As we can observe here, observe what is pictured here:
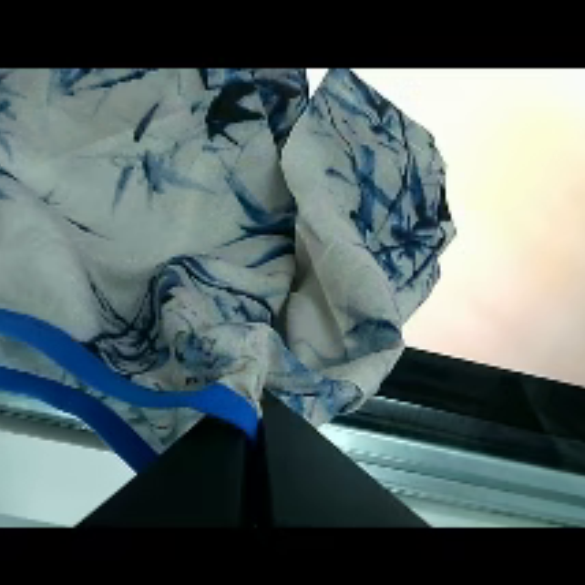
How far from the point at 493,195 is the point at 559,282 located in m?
0.066

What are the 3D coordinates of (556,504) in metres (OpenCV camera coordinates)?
(0.172, 0.139, 0.418)

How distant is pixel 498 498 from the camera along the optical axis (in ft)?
1.363

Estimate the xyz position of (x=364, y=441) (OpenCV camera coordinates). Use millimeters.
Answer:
(46, 94, 395)

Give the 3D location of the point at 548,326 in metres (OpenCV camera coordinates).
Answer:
(0.149, 0.020, 0.378)

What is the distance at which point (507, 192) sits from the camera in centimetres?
35.4

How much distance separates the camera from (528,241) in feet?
1.190

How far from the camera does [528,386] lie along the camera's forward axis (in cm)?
38.9

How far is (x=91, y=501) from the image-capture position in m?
0.398

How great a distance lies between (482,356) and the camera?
381 mm

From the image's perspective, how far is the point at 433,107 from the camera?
33.7 centimetres

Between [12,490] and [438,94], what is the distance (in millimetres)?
351

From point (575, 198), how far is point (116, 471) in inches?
12.44

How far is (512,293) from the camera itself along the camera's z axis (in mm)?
371

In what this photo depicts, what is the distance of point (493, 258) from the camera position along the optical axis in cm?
36.4

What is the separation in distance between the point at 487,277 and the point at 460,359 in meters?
0.052

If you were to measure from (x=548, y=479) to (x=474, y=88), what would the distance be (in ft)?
0.817

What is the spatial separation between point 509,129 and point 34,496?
1.184 feet
